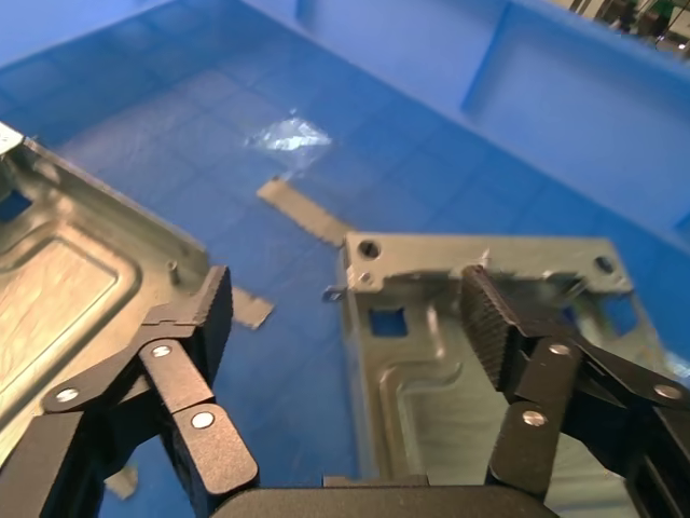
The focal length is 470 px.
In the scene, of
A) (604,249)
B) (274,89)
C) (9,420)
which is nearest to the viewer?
(9,420)

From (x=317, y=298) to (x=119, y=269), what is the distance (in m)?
0.131

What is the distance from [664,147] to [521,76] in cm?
12.7

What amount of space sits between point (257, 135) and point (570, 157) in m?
0.278

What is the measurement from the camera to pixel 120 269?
298mm

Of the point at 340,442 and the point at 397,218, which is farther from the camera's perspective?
the point at 397,218

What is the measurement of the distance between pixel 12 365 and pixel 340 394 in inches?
7.36

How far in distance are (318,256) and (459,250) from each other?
9.9 cm

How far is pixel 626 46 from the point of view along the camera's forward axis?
1.175ft

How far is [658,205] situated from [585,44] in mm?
151

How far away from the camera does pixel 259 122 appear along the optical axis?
0.409 m

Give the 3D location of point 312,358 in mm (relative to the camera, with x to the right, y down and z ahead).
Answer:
(-21, 63, 295)

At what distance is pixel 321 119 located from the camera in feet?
1.403

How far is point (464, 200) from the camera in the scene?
1.325 ft

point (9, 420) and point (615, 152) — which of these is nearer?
point (9, 420)

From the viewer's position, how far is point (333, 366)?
296mm

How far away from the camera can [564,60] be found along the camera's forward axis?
1.268 feet

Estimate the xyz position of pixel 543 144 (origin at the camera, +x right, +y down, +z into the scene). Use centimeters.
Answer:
(18.0, -10.4, 43.6)

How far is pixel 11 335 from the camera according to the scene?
10.20 inches

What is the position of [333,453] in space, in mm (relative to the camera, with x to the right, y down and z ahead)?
(-7, 111, 265)

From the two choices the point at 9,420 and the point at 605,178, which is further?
the point at 605,178

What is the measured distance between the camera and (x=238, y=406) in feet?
0.884

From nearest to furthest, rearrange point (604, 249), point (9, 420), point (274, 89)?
point (9, 420) → point (604, 249) → point (274, 89)
